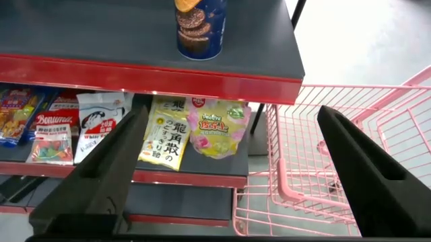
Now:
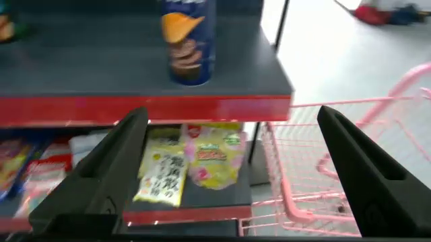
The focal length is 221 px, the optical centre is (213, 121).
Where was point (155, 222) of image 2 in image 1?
[156, 182]
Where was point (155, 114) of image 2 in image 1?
[160, 86]
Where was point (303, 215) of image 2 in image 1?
[294, 195]
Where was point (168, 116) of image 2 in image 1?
[172, 89]
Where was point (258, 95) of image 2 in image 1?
[267, 76]
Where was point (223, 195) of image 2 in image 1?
[221, 165]
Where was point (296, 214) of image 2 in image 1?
[288, 194]
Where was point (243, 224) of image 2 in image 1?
[238, 191]
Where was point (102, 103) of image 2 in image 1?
[106, 69]
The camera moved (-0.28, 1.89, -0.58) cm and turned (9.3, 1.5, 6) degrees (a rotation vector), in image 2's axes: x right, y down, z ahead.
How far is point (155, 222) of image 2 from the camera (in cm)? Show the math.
In image 1: (156, 182)
Lens distortion: small
Corrected for the turn = (156, 182) rotated by (-9.3, -1.5, -6) degrees = (155, 230)
Disparity in y = 230 - 222 = 8 px, too small to triangulate
Depth ≈ 63.2 cm
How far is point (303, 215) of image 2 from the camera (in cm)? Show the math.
In image 1: (294, 195)
Lens distortion: small
Corrected for the turn = (294, 195) rotated by (-9.3, -1.5, -6) degrees = (302, 227)
Disparity in y = 227 - 215 = 12 px
Pixels from centre = 227 - 121 = 106 px
Depth = (focal length * move down - pixels from centre * move ahead) / disparity = (221 * 1.89 - 106 * (-0.58)) / 12 = (417.69 - (-61.48)) / 12 = 479.17 / 12 = 39.9 cm
